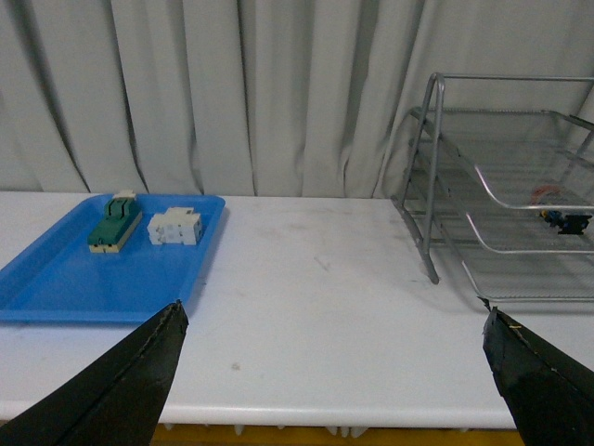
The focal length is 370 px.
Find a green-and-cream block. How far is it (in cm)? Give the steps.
Pixel: (116, 224)
Edges: (104, 217), (131, 234)
Apparent span = √((131 - 104)² + (234 - 217)²) = 32 px
Physical span ≈ 5.2 cm
Distance = focal length × physical span / apparent span = 370 × 5.2 / 32 = 60.1 cm
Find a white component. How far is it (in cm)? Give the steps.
Pixel: (175, 226)
Edges: (148, 225), (201, 225)
Apparent span = 201 - 148 = 53 px
Physical span ≈ 8.3 cm
Distance = focal length × physical span / apparent span = 370 × 8.3 / 53 = 57.9 cm
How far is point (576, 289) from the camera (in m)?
0.52
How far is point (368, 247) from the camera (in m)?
0.61
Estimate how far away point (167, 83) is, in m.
0.62
